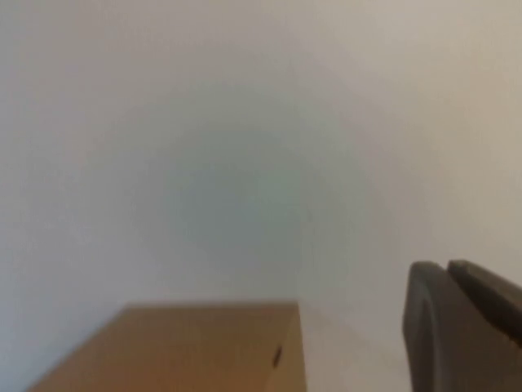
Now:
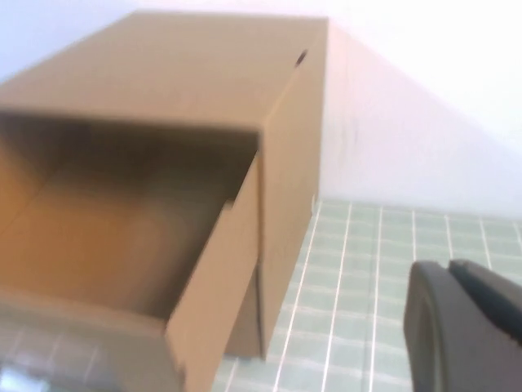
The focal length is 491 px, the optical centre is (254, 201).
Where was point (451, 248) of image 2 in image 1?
out of view
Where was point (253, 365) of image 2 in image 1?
out of view
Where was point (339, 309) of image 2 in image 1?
out of view
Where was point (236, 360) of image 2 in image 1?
out of view
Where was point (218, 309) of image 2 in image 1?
out of view
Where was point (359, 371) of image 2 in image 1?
out of view
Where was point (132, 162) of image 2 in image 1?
out of view
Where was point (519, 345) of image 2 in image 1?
on the gripper
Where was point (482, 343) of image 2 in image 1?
on the gripper
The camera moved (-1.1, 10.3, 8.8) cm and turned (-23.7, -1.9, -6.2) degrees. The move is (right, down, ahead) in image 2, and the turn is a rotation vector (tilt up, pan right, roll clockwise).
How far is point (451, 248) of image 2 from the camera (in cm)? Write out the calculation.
In image 1: out of view, so can't triangulate
Depth: about 69.7 cm
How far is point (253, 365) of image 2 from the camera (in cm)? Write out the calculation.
In image 1: out of view, so can't triangulate
Depth: about 53.5 cm
